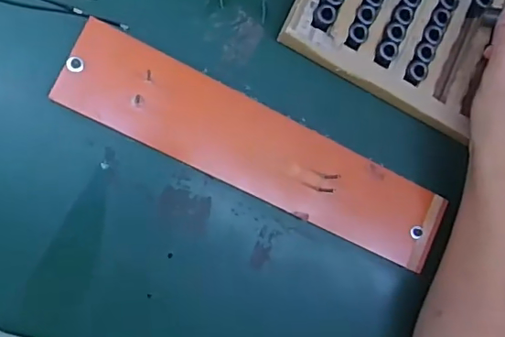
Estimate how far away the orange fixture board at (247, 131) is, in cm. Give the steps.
Edges: (68, 55), (432, 239)
True size ≈ 34.0 cm
Apparent size = sqrt((432 - 68)^2 + (239 - 55)^2) = 408 px
Focal length ≈ 510 px
Depth = focal length * true size / apparent size = 510 * 34.0 / 408 = 42.5 cm
